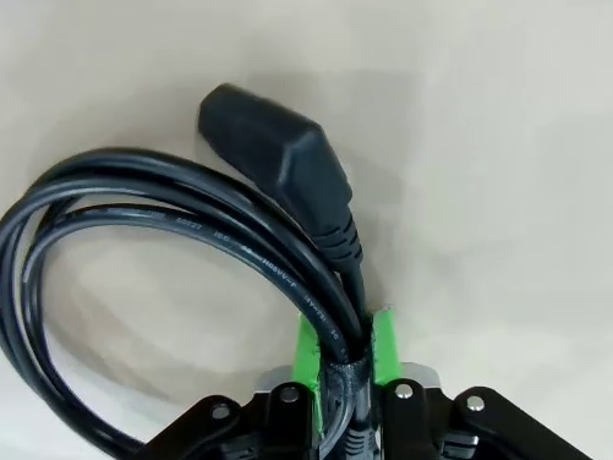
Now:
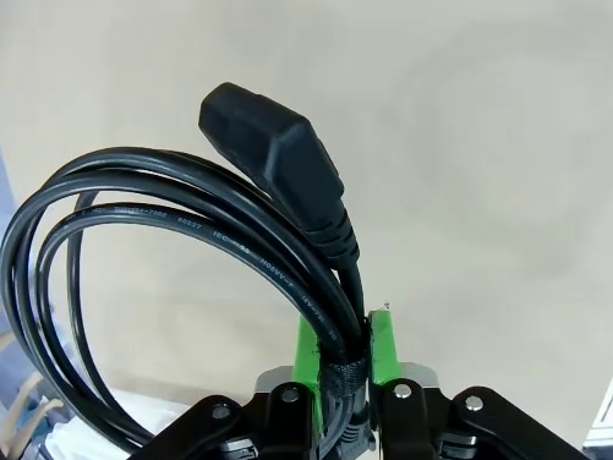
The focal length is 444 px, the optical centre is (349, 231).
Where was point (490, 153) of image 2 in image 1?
[565, 289]
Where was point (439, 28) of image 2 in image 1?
[527, 70]
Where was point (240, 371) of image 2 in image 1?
out of view
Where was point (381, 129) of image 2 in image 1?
[390, 259]
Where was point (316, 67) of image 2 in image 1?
hidden
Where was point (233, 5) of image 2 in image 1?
out of view
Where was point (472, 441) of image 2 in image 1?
on the gripper
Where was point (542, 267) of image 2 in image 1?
[590, 414]
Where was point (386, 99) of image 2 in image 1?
[406, 205]
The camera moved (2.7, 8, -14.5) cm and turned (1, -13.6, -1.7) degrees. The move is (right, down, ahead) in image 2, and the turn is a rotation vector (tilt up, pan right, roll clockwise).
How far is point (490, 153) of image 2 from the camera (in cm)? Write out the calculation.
Match in image 1: (565, 289)
Lens distortion: too large to triangulate
Depth ≈ 28.1 cm
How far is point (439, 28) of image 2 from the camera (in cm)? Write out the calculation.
Match in image 1: (527, 70)
Lens distortion: too large to triangulate
Depth ≈ 25.2 cm
